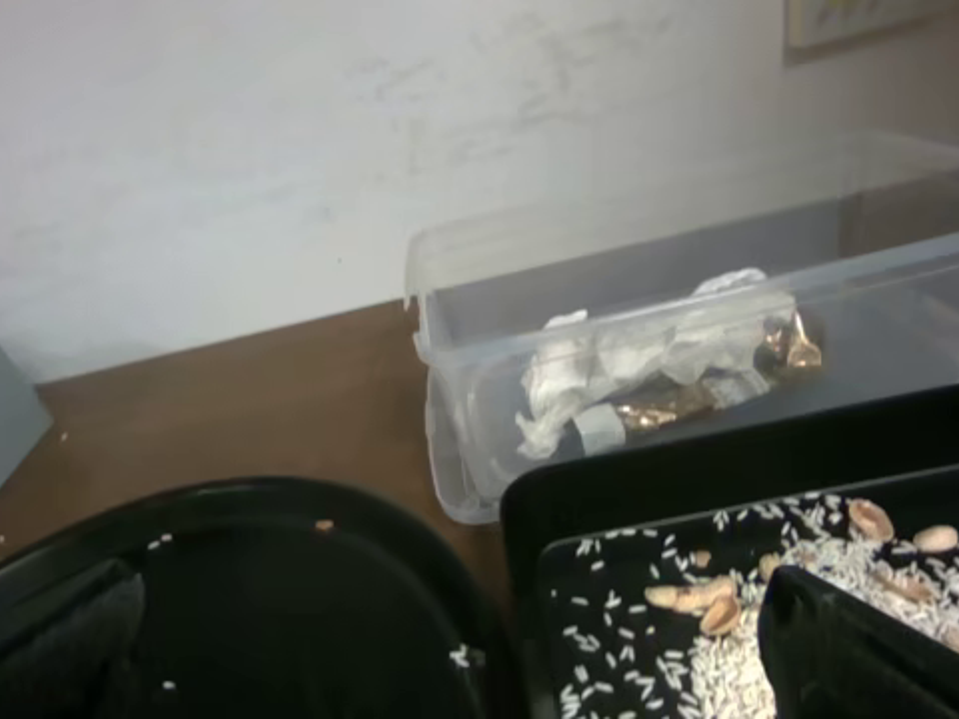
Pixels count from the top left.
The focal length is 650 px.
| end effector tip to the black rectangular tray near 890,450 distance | 29 centimetres |
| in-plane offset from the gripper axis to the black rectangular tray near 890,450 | right by 21 centimetres, then down by 9 centimetres |
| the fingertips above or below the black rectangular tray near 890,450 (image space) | below |
